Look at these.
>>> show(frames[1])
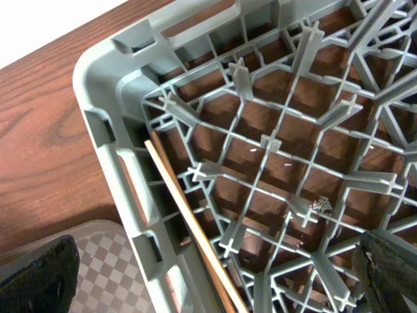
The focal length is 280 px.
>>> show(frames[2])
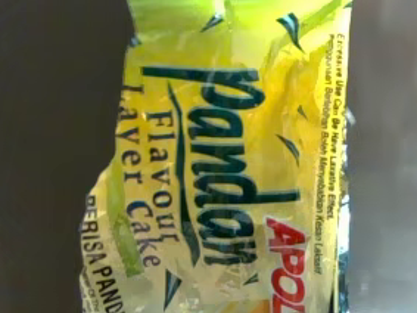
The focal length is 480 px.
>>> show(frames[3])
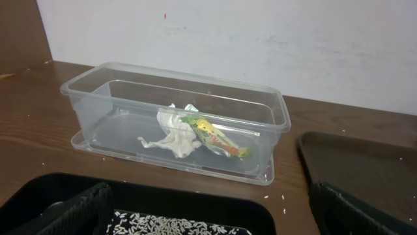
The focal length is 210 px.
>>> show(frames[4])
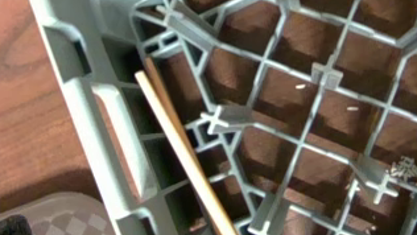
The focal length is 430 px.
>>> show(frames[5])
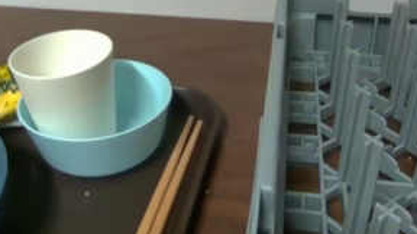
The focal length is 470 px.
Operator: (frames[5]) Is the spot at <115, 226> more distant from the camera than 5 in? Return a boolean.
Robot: true
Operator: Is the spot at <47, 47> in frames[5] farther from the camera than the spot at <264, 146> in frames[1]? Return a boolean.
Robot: true
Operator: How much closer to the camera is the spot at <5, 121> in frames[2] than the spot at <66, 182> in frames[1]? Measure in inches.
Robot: 7.1 in
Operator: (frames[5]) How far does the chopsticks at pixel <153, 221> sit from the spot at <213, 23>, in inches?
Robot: 13.6 in
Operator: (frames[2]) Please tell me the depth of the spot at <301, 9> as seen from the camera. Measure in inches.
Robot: 3.6 in
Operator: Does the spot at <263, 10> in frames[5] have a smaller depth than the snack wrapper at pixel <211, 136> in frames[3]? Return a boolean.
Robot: false
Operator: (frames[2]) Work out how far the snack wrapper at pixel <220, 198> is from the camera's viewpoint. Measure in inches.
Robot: 3.7 in
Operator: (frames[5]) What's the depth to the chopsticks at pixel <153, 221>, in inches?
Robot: 12.6 in
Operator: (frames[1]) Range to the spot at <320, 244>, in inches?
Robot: 9.8 in
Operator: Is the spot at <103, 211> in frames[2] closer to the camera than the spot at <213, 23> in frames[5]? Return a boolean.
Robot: true
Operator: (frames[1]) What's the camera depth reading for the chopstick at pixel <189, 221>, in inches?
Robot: 8.4 in
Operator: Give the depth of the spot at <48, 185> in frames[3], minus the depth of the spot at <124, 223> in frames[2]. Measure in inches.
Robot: 5.5 in
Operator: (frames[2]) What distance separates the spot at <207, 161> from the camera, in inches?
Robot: 3.8 in
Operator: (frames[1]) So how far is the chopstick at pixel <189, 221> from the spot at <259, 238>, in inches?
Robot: 3.5 in
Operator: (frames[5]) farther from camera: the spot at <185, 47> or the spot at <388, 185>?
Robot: the spot at <185, 47>
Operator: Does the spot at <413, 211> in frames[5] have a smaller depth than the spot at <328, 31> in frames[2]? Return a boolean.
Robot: false
